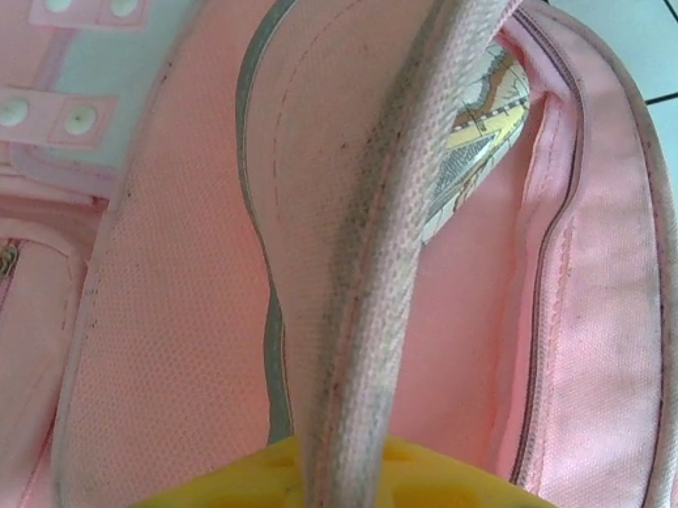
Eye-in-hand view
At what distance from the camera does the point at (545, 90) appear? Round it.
19 centimeters
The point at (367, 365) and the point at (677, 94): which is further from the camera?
The point at (677, 94)
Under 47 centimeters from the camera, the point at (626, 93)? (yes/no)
Yes
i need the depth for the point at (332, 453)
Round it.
6 centimeters
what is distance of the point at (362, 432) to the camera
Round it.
6 centimeters
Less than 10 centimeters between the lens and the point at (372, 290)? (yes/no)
Yes
